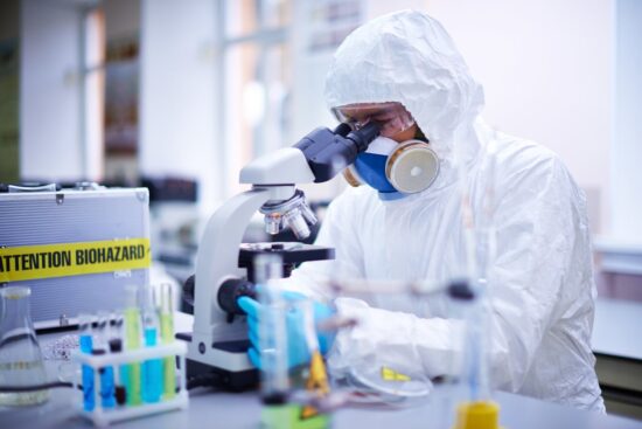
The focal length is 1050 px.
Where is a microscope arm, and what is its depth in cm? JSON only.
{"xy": [224, 267], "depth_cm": 141.5}
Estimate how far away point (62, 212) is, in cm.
170.6
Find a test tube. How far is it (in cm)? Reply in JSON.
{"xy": [272, 331], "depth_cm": 123.9}
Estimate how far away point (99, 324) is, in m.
1.320
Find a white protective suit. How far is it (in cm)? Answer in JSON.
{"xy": [435, 228], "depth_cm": 167.0}
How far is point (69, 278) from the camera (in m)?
1.720
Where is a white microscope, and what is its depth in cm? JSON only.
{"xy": [228, 235], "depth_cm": 141.0}
